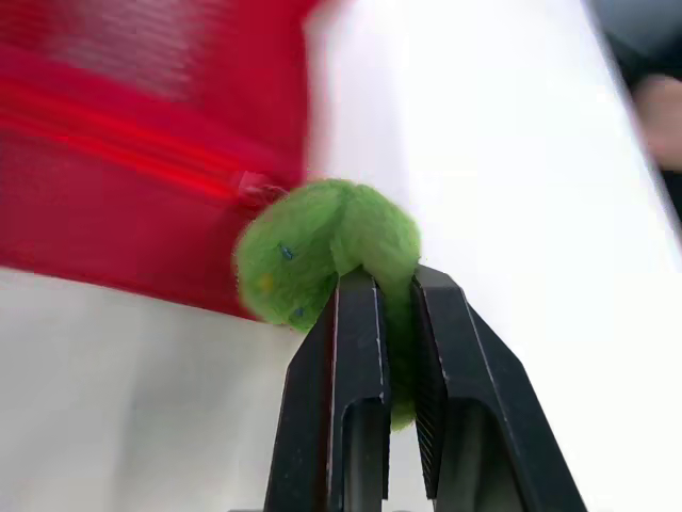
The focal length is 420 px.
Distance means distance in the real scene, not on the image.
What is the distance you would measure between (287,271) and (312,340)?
33 mm

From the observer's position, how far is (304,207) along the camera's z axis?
0.09 m

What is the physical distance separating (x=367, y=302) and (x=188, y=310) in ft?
0.18

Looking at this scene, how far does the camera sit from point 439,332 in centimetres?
6.5

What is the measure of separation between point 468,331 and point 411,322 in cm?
1.3

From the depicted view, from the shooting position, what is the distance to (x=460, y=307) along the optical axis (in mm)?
69

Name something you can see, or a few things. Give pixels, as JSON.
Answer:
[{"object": "red first-aid pouch", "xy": [140, 140]}]

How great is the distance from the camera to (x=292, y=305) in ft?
0.32

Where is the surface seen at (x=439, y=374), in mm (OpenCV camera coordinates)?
(14, 18, 61)

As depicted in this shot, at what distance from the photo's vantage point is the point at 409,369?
0.07m

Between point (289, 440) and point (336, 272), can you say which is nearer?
point (289, 440)

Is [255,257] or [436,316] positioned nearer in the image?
[436,316]

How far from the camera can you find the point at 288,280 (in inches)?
3.80

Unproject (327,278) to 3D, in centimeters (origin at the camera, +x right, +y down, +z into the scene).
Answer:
(-0.4, 0.6, 9.7)

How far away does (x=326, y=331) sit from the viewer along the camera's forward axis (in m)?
0.07

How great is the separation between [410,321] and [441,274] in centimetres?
1.1

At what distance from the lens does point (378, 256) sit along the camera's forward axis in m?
0.08
